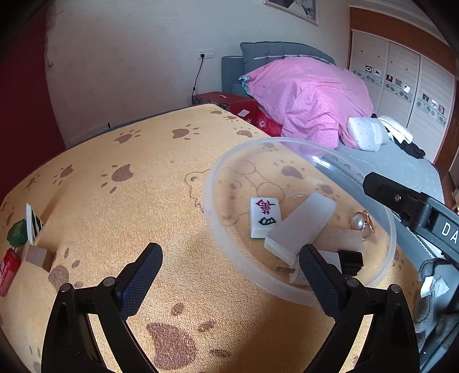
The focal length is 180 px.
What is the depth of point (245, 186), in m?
0.218
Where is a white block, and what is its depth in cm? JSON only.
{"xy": [301, 227], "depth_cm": 13.8}
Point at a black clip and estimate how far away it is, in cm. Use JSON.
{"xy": [350, 260], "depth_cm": 12.2}
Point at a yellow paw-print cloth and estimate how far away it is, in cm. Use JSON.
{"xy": [129, 186], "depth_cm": 21.1}
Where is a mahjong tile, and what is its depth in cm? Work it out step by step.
Position in the image: (264, 216)
Endpoints: (249, 218), (281, 217)
Span in pixels = √((281 - 249)² + (218 - 217)²) = 32 px
Real span ≈ 3.0 cm
Distance from the camera = focal length × real span / span in pixels = 180 × 3.0 / 32 = 16.9 cm
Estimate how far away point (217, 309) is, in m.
0.118
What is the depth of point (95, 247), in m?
0.145
